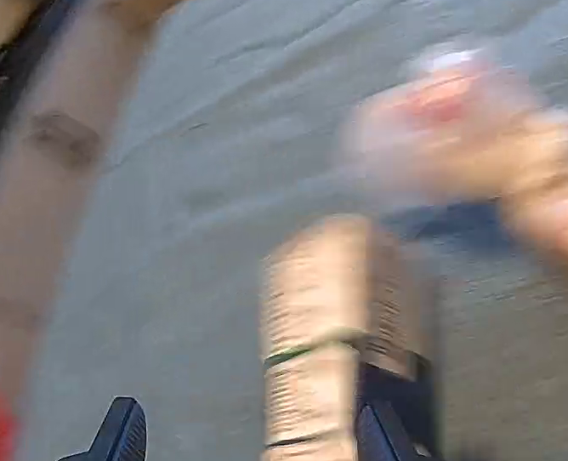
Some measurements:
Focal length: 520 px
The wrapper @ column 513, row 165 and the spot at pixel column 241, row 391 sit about fourteen centimetres from each other.
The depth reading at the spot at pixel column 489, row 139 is fourteen centimetres.
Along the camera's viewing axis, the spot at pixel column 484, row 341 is fifteen centimetres out.
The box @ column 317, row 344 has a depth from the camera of fourteen centimetres.
